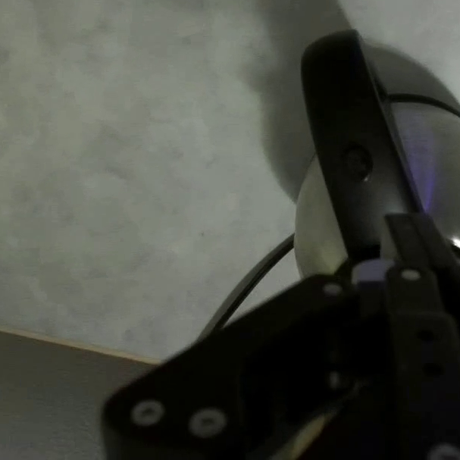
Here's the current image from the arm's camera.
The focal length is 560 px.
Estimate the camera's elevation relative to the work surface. 47.7 centimeters.
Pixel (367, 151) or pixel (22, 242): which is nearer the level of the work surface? Pixel (22, 242).
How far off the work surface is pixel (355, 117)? 21.3 centimeters.
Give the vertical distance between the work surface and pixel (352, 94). 20.8 centimeters.
